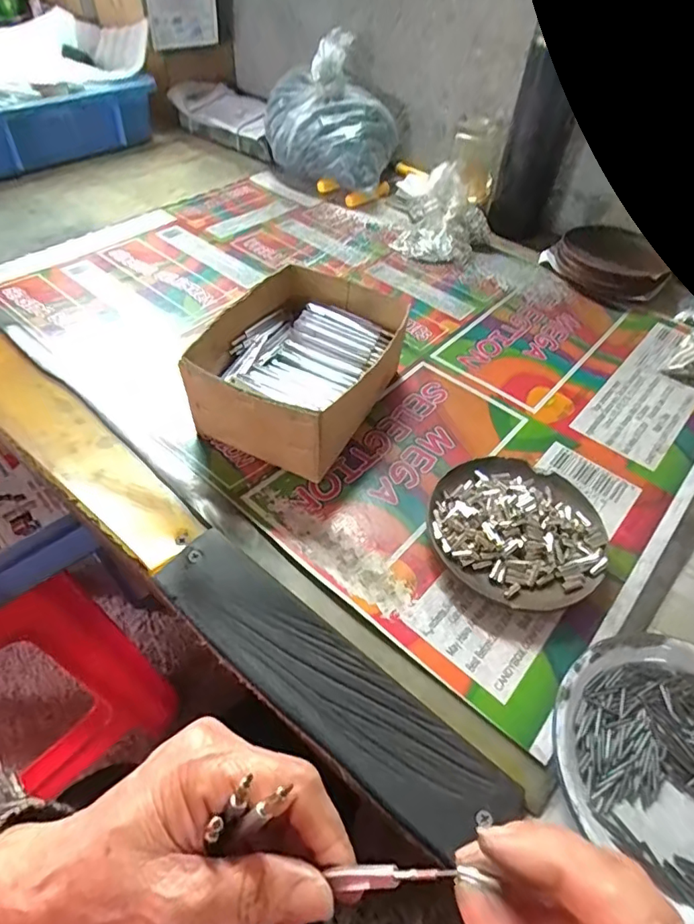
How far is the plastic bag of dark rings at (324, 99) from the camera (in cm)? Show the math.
Edge pixels: (340, 28), (340, 189)
True span ≈ 20.0 cm
Span in the image = 189 - 28 = 161 px
Focal length ≈ 530 px
Distance from the camera = focal length · true span / span in the image = 530 · 20.0 / 161 = 65.8 cm
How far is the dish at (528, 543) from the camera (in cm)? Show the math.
Edge pixels: (429, 535), (608, 535)
True span ≈ 11.9 cm
Span in the image = 608 - 429 = 179 px
Distance from the camera = focal length · true span / span in the image = 530 · 11.9 / 179 = 35.2 cm
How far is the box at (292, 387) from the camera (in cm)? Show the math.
Edge pixels: (204, 331), (377, 401)
True span ≈ 14.4 cm
Span in the image = √((377 - 204)² + (401 - 331)²) = 187 px
Distance from the camera = focal length · true span / span in the image = 530 · 14.4 / 187 = 40.8 cm
